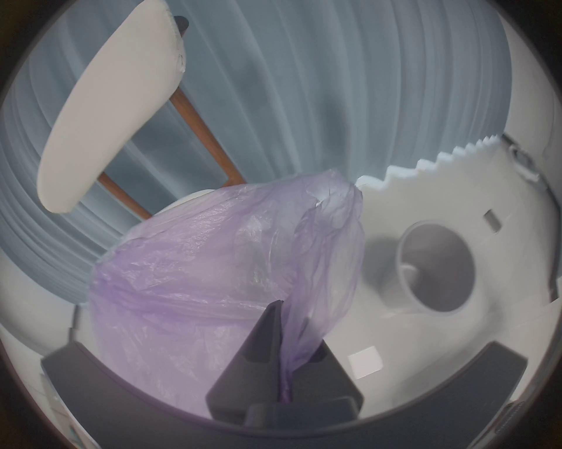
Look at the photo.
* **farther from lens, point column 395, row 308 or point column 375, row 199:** point column 375, row 199
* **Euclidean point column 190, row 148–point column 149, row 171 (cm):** 15.1
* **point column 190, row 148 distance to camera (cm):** 40.4
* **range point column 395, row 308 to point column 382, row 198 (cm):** 48.4
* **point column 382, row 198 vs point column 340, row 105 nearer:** point column 340, row 105
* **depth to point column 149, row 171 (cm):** 36.9
